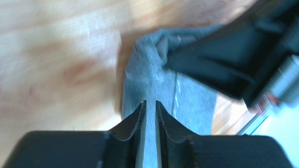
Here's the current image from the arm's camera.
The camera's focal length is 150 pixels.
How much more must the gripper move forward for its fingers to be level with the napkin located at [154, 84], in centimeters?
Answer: 2
